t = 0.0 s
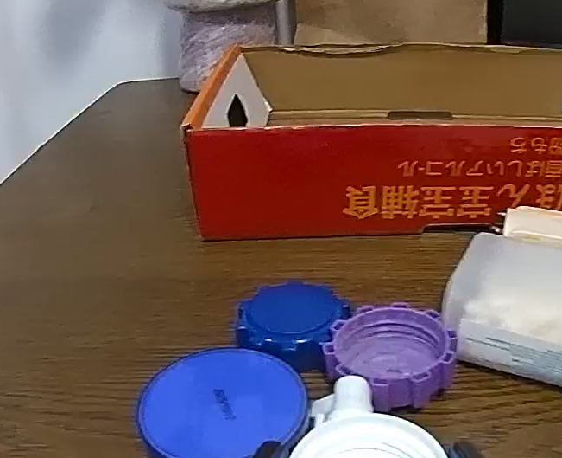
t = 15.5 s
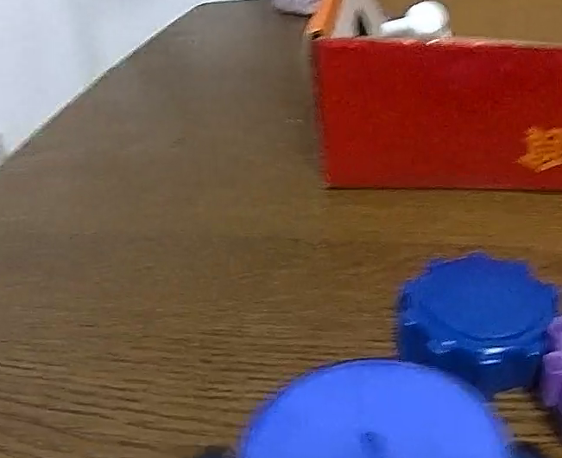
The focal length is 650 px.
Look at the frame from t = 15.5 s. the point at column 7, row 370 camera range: 208 mm
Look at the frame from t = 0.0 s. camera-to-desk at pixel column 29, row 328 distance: 317 mm
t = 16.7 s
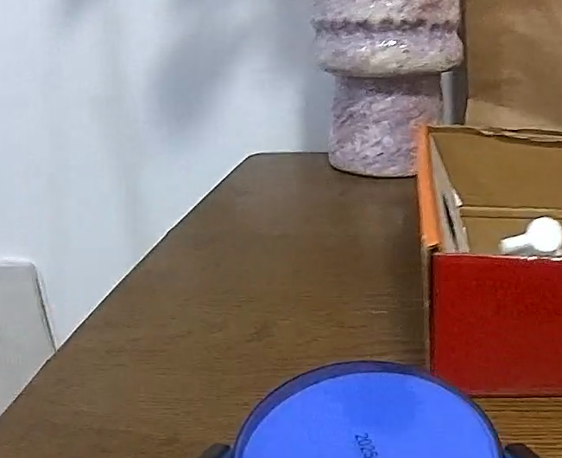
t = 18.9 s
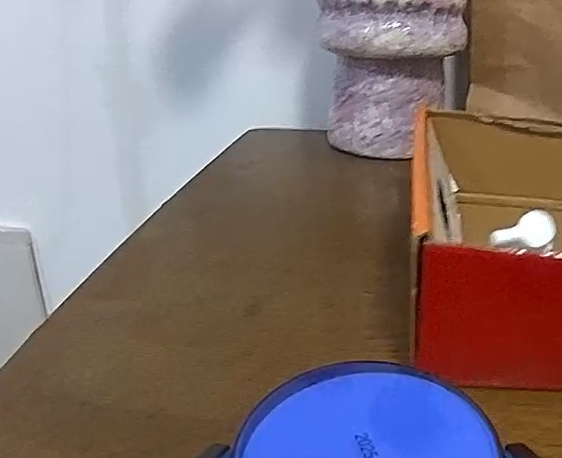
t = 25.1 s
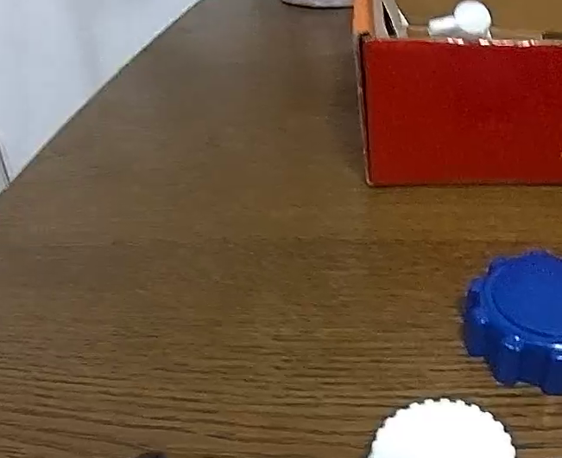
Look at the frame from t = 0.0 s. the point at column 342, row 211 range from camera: 365 mm
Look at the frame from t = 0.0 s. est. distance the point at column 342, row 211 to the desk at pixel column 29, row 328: 184 mm
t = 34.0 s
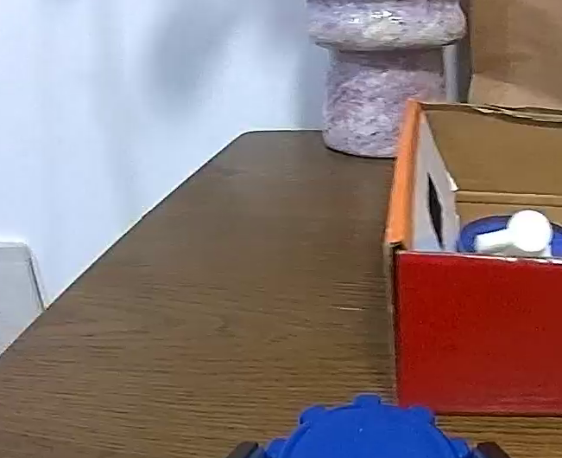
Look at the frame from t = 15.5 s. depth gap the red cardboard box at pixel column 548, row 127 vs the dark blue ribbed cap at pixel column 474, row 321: 69 mm
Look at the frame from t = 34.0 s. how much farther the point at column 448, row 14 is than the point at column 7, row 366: 184 mm
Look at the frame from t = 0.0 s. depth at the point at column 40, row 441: 244 mm
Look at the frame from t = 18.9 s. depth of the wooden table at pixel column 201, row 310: 339 mm
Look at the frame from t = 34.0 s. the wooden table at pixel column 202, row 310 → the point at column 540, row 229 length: 183 mm
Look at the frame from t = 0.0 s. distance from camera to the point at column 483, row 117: 559 mm
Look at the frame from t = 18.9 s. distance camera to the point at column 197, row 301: 349 mm
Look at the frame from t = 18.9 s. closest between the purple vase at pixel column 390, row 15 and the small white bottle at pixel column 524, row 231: the small white bottle
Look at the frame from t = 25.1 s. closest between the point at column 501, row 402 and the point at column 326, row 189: the point at column 501, row 402
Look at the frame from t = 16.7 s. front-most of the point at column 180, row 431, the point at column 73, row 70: the point at column 180, row 431
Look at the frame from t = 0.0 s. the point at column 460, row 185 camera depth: 353 mm
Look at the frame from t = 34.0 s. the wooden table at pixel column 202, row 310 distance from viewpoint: 325 mm
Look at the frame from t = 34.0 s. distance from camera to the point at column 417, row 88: 506 mm
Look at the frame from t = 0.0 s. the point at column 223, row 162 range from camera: 353 mm
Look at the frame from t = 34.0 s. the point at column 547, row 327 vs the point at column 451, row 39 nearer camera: the point at column 547, row 327
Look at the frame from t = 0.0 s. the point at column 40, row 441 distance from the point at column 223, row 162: 178 mm
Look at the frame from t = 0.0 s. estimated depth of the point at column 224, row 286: 338 mm
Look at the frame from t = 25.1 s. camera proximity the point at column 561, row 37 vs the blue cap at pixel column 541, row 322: the blue cap at pixel column 541, row 322
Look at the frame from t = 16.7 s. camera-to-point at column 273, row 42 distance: 660 mm
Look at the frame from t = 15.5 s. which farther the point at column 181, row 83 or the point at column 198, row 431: the point at column 181, row 83
